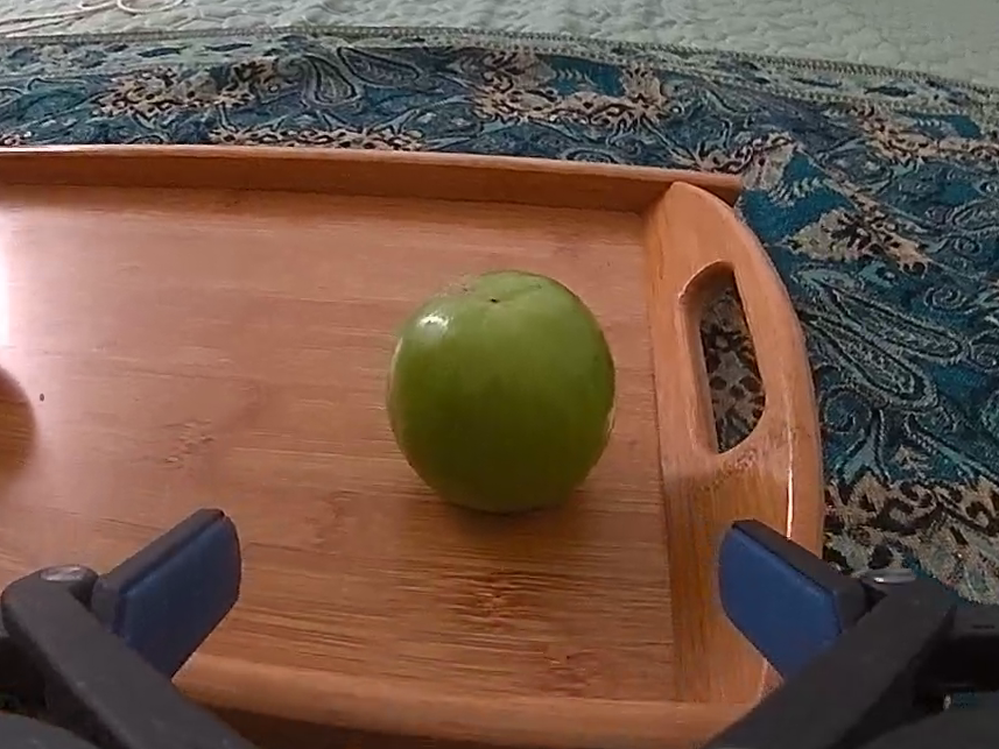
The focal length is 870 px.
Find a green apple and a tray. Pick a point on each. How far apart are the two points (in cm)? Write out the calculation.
Green apple: at (501, 373), depth ~ 19.9 cm
Tray: at (197, 315), depth ~ 29.4 cm
Difference across the image ~ 10.4 cm
Depth difference = 29.4 - 19.9 = 9.5 cm
Straight-line distance = sqrt(difference across the image**2 + depth difference**2) = sqrt(10.4**2 + 9.5**2) = 14.1 cm
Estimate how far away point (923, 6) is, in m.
0.79
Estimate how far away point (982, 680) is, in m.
0.08
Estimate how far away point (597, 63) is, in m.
0.52
